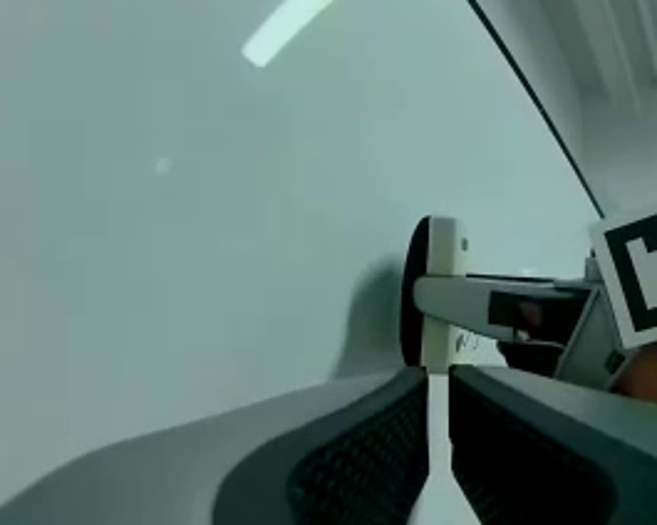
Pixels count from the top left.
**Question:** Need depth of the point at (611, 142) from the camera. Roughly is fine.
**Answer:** 197 centimeters

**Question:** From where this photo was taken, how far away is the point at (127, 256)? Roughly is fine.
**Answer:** 19 centimeters

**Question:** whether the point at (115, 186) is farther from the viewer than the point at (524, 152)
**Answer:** no

